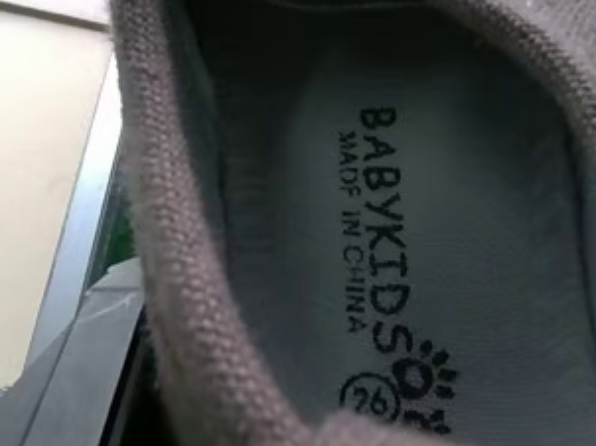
I want to know how far point 99,342 is from the camera. about 3.1 in
What's the z-distance of point 46,435 from the camera? about 2.5 in
Work out how far point 60,275 is from the camera's viewpoint. about 4.5 in
I want to know how far point 508,407 is from the camera. about 3.3 in
At what distance from the camera does point 543,338 appear? about 3.3 in
Please verify whether the lens is less than 6.2 in from point 348,334. Yes or no? yes
Along the viewing direction, how far away is point 518,32? about 2.9 in
